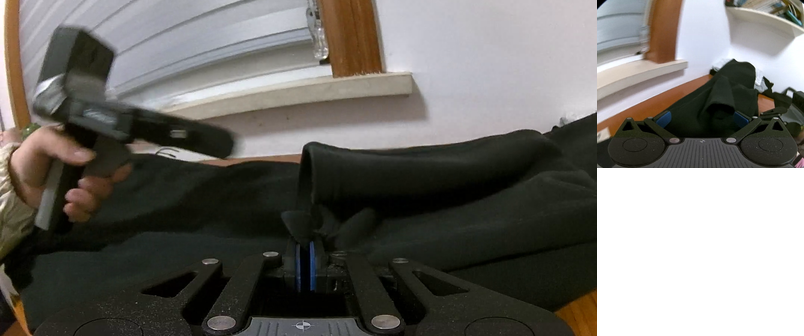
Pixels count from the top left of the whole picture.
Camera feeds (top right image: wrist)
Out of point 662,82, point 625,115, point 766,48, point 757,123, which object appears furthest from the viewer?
point 766,48

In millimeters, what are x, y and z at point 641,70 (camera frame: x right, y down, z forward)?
(-160, -43, 208)

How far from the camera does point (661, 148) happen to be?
0.152 ft

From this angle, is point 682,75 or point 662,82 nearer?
point 662,82

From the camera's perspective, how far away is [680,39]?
32.6 cm

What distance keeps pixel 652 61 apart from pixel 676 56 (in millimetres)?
88

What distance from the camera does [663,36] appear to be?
24.1 centimetres

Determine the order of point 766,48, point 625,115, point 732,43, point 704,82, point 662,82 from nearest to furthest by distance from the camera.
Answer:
1. point 625,115
2. point 662,82
3. point 704,82
4. point 766,48
5. point 732,43

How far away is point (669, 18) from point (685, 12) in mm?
99

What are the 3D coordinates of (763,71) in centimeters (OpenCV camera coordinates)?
(48.4, -13.2, 66.8)

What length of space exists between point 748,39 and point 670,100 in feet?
2.357

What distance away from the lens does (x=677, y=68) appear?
0.311 metres

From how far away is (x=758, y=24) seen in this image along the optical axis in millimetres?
543

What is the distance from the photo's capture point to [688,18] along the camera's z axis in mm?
308

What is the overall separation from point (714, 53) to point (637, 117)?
541mm

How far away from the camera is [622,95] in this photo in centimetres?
20.0

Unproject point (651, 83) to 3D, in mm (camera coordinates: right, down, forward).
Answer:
(-171, -13, 285)

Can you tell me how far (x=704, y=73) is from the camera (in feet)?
1.840

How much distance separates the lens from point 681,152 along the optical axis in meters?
0.046

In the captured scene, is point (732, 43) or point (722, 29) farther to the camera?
point (732, 43)

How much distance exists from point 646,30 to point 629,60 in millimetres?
125

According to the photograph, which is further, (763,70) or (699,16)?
(763,70)

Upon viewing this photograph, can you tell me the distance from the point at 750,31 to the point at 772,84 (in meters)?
0.440
